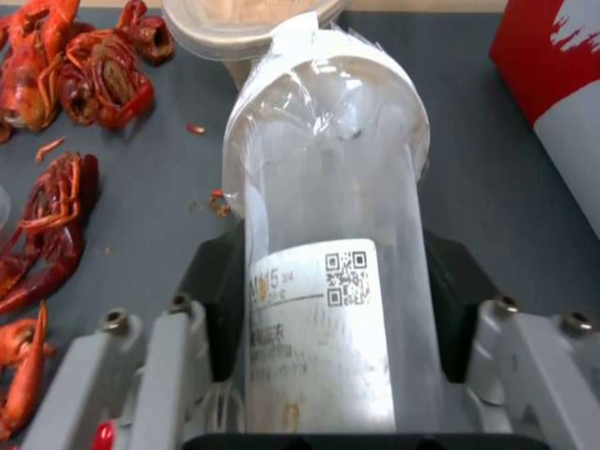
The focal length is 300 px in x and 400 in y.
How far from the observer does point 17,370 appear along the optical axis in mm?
138

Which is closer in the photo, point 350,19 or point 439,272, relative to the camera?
point 439,272

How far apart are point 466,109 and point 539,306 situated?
0.114m

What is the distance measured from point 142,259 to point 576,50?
0.246m

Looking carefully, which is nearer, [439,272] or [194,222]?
[439,272]

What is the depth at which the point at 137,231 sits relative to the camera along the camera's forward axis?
7.32 inches

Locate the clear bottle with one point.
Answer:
(330, 250)

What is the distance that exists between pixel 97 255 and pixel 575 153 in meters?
0.268

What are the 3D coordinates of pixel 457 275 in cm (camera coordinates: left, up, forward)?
(-5.1, -1.3, 9.8)

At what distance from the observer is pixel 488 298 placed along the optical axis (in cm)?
9.0

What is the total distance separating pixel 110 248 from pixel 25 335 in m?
0.052

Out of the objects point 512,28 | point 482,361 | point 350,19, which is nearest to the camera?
point 482,361

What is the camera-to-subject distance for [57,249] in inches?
6.86

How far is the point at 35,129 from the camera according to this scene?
23.4 centimetres

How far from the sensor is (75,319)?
0.528ft

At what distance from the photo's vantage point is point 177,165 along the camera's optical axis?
8.26 inches

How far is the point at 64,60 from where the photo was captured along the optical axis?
24.0cm

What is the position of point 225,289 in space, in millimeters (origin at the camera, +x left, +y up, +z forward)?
(23, -15, 94)
